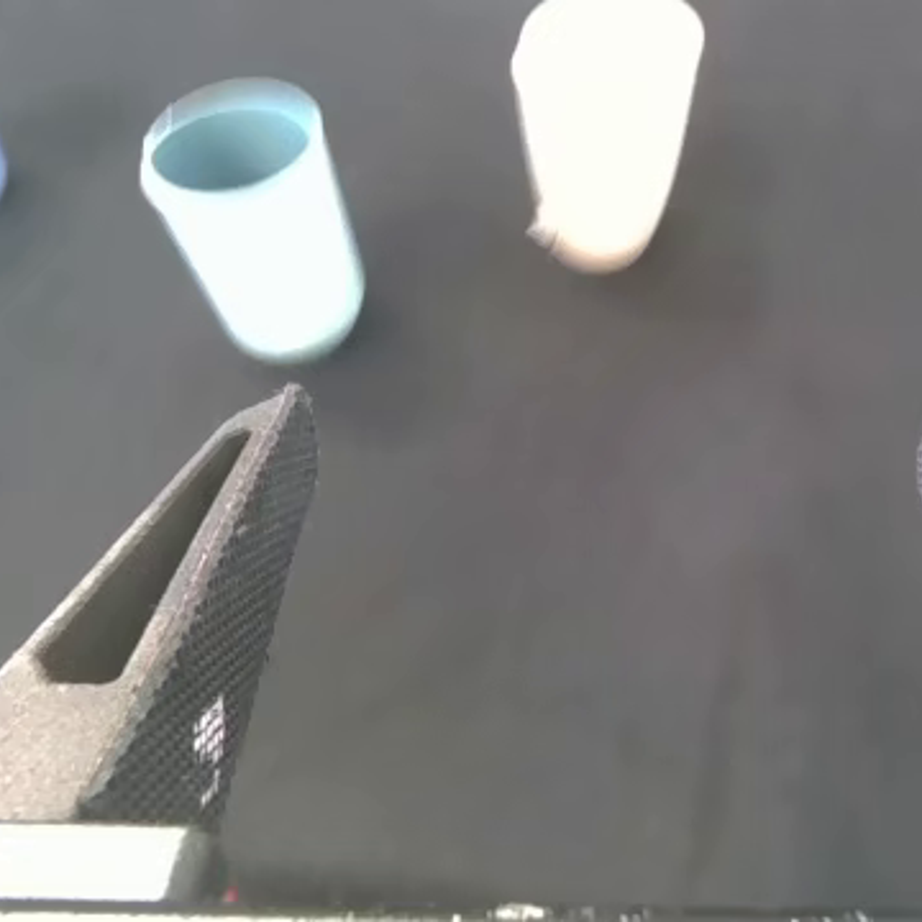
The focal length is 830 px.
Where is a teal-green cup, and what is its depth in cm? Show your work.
Location: (259, 216)
Endpoints: (179, 245), (341, 199)
Apparent size = √((341 − 179)² + (245 − 199)²) = 168 px
Actual size ≈ 6.9 cm
Distance = focal length × actual size / apparent size = 830 × 6.9 / 168 = 34.1 cm
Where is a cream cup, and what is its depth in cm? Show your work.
Location: (605, 129)
Endpoints: (523, 137), (685, 137)
Apparent size = 685 − 523 = 162 px
Actual size ≈ 7.4 cm
Distance = focal length × actual size / apparent size = 830 × 7.4 / 162 = 37.9 cm
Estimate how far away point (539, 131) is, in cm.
37.7
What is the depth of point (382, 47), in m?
0.542
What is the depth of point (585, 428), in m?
0.379
